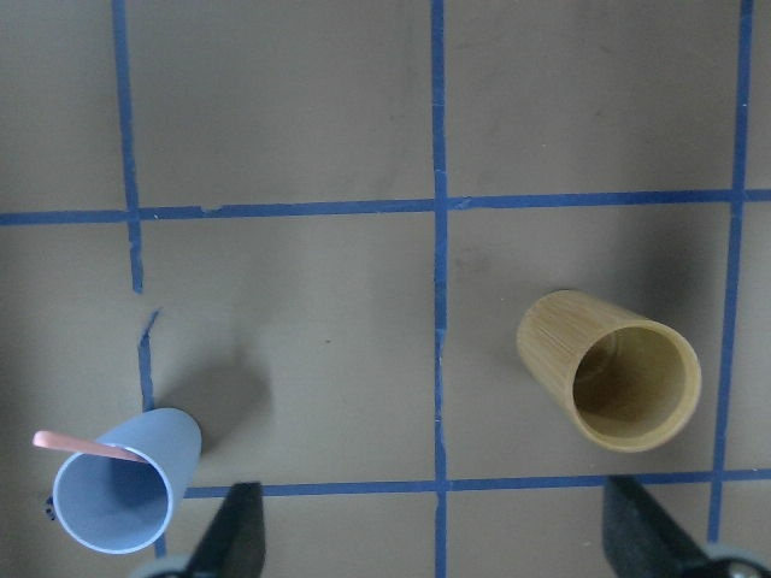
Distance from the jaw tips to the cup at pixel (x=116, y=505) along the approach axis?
24.1 centimeters.
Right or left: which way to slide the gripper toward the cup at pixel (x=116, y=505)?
Left.
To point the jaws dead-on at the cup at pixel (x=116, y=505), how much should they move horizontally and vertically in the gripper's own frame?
Left: 21.4 centimeters, down: 13.0 centimeters.
